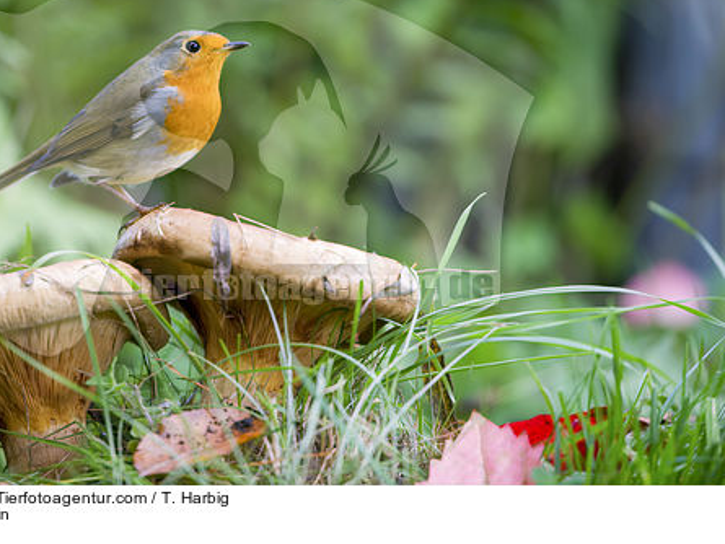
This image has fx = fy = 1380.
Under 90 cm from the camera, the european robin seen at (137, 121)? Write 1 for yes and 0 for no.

1

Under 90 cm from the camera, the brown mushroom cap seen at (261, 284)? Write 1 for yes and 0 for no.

1

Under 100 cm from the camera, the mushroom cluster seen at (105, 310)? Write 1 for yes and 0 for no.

1

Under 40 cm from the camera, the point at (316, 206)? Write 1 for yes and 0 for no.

0

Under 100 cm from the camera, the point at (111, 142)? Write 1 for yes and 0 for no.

1

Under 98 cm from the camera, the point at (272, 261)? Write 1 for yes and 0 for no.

1

